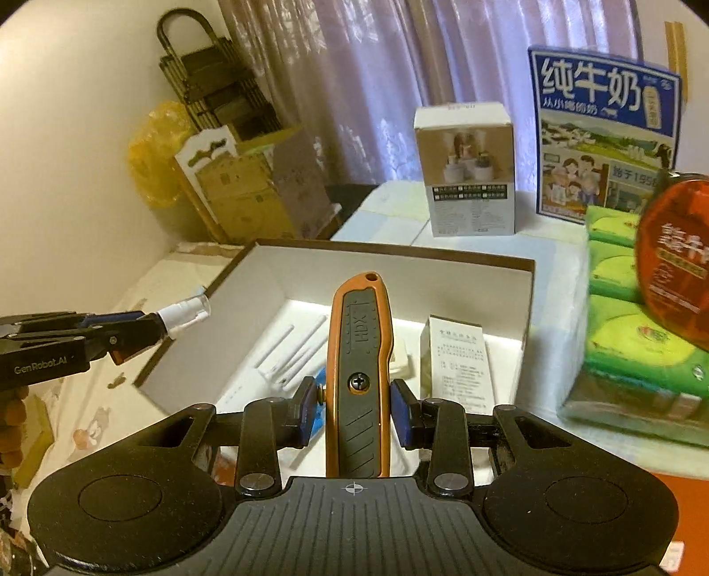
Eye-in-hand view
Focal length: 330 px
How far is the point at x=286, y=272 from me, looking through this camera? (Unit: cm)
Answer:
about 44.2 cm
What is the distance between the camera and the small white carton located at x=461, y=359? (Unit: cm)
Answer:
about 28.9 cm
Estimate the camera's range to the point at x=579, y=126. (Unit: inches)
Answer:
about 13.0 in
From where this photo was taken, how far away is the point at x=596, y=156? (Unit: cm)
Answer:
about 34.3 cm
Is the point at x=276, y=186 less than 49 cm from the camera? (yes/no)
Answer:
no
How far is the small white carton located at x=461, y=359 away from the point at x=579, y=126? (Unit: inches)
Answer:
about 14.6 in
